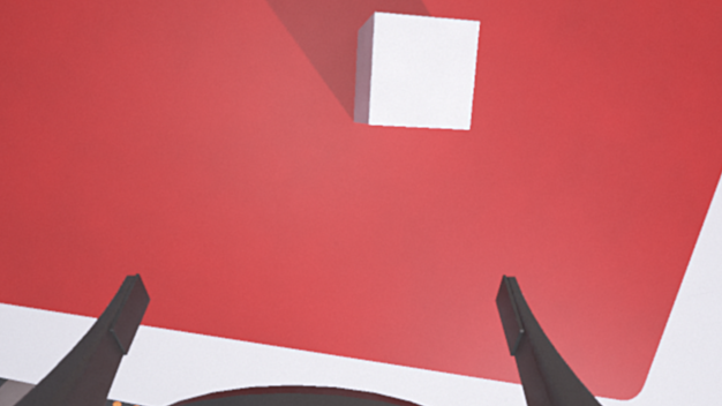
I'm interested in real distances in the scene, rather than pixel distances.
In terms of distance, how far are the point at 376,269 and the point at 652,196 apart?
18.8 centimetres

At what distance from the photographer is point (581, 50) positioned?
11.19 inches

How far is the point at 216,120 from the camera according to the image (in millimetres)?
258

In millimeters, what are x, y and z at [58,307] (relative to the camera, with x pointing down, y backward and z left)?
(58, -263, 169)

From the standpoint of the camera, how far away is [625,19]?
285 mm

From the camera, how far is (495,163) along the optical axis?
289 mm

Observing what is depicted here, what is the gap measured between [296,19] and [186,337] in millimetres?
193

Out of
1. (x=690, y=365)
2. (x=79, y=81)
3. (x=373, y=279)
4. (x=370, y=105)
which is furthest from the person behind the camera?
(x=690, y=365)

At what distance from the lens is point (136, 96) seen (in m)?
0.25

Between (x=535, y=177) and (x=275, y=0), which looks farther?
(x=535, y=177)

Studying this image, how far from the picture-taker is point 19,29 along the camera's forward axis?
236mm

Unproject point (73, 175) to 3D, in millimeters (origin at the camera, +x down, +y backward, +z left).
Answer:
(-14, -252, 154)

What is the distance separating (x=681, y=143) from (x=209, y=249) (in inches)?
11.96

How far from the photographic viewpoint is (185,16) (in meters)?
0.25

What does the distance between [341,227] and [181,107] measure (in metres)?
0.11

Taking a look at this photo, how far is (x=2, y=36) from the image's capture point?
0.771ft

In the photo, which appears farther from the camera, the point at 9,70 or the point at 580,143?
the point at 580,143
